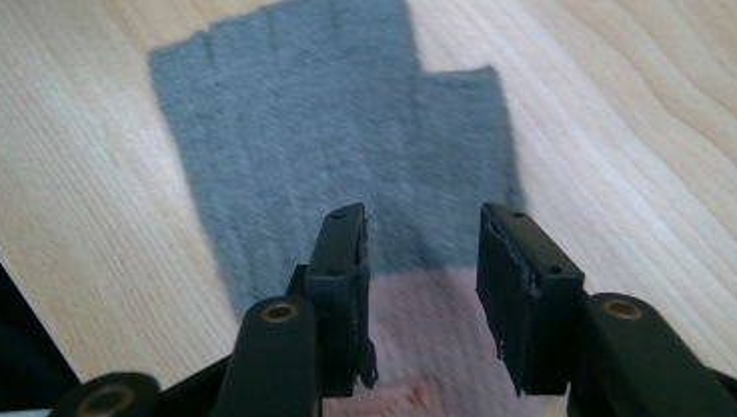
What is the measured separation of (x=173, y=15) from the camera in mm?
167

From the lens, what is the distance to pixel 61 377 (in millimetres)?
169

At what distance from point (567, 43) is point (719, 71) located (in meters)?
0.058

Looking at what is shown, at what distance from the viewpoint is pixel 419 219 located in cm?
15.1

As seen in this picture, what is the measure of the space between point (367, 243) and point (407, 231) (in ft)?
0.048

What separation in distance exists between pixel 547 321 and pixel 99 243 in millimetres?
155

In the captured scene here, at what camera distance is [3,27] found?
0.555 ft

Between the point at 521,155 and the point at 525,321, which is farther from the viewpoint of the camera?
the point at 521,155

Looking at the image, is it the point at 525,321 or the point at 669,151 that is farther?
the point at 669,151

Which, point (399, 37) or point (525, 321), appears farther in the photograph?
point (399, 37)

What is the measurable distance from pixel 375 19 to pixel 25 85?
133 millimetres

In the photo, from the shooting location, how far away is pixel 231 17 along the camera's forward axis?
165mm

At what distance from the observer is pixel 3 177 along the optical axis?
16.4 cm

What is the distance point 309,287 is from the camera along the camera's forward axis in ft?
0.241

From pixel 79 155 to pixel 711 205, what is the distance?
0.765ft

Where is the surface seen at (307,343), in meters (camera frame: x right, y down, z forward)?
(-0.008, 0.019, 0.062)

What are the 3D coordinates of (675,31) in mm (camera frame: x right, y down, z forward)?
(117, -67, 160)

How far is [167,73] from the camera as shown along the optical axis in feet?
0.539

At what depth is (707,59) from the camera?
0.519 ft

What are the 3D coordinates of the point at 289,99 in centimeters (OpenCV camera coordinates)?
(-2.8, -4.0, 15.9)

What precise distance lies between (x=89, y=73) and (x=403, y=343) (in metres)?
0.153
